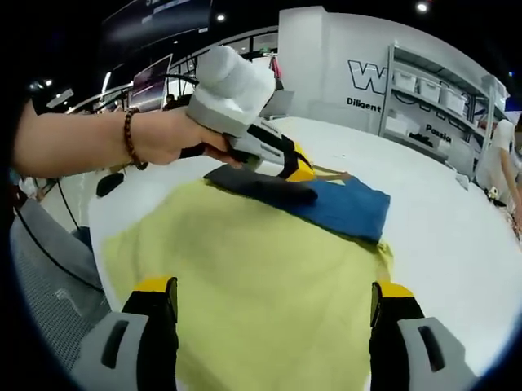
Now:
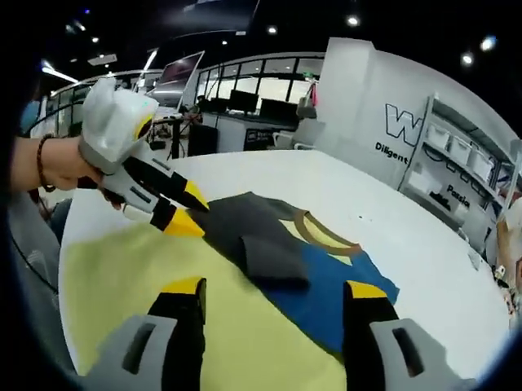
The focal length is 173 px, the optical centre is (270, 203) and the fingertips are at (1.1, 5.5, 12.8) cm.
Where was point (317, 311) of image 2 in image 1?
[330, 214]
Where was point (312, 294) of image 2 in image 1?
[321, 205]
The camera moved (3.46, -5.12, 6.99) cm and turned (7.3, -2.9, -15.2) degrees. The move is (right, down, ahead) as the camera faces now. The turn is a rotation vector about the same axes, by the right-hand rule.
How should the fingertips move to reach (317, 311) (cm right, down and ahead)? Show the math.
In image 1: (330, 214)
Lens distortion: too large to triangulate
Depth ≈ 15.9 cm
Right of the camera ≈ 5.2 cm
Down from the camera ≈ 12.0 cm
Offset = (right, down, depth) − fingertips = (5.2, 12.0, 15.9) − (1.1, 5.5, 12.8) = (4.1, 6.5, 3.1) cm
If I closed now, would that point be between the fingertips? no
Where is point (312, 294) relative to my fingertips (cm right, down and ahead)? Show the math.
In image 1: (321, 205)
Lens distortion: too large to triangulate
Depth ≈ 17.9 cm
Right of the camera ≈ 5.0 cm
Down from the camera ≈ 10.7 cm
Offset = (right, down, depth) − fingertips = (5.0, 10.7, 17.9) − (1.1, 5.5, 12.8) = (3.9, 5.2, 5.1) cm
If I closed now, would that point be between the fingertips? no
